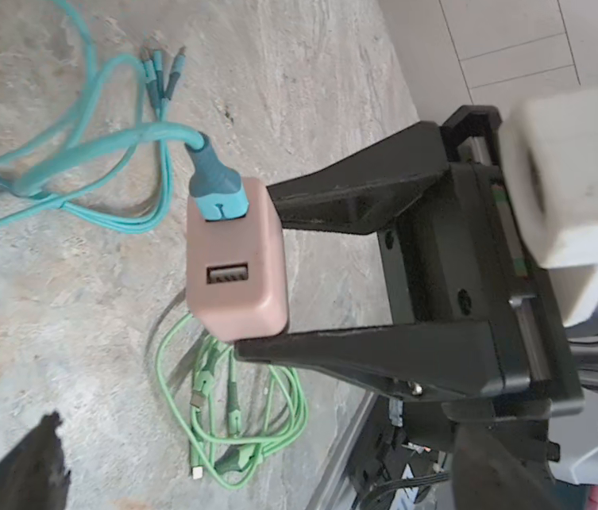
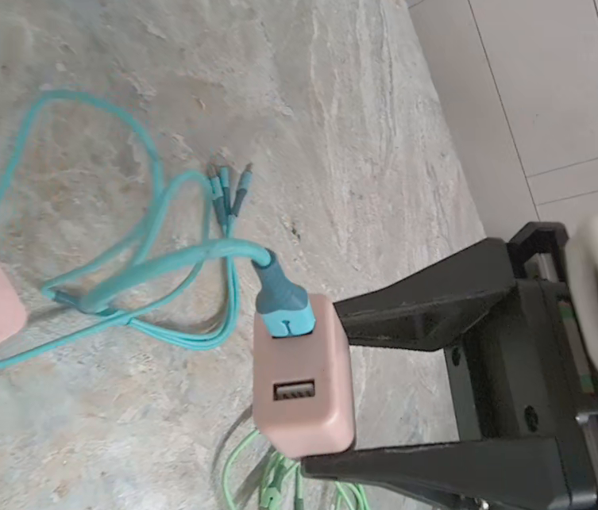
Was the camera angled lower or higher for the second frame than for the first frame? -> higher
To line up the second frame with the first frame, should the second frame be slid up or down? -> up
